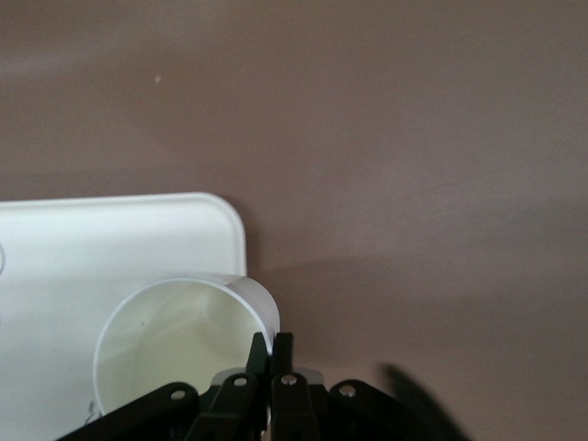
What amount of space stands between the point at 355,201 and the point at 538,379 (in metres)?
0.18

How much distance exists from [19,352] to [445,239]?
32.0 cm

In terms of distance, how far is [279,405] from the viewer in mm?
100

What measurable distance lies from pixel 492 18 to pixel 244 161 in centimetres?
20.8

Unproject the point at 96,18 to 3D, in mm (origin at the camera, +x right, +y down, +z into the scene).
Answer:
(-152, -155, 268)

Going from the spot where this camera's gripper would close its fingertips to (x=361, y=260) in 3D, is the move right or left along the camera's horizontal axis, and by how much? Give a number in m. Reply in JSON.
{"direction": "right", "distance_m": 0.058}

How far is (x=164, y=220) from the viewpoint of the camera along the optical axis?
0.838ft

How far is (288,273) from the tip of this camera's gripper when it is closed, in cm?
9.6

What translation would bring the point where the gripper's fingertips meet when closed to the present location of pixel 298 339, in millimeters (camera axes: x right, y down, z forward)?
(12, 25, 92)

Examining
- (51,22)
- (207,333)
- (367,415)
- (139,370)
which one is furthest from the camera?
(51,22)

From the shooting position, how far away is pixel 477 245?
0.25 meters

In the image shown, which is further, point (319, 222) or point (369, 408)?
point (319, 222)

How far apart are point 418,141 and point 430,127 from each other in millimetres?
14

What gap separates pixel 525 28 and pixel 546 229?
146mm

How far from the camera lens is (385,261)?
0.836ft

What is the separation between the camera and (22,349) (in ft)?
0.84

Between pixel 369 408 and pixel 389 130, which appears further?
pixel 389 130

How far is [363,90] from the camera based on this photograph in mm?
259

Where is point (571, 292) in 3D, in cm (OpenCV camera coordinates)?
(19.5, 5.0, 25.0)

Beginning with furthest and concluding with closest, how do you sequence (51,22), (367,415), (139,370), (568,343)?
(51,22) > (568,343) > (139,370) > (367,415)

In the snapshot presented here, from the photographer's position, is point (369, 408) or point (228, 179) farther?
point (228, 179)

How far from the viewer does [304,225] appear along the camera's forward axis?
0.26 metres

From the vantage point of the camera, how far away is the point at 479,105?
25.5 cm

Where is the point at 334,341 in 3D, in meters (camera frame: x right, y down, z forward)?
(0.028, 0.086, 0.255)

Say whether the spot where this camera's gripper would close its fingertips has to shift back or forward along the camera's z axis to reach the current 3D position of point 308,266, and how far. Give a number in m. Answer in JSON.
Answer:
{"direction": "forward", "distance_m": 0.093}

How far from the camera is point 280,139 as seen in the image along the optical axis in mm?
260

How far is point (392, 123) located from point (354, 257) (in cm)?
10.1
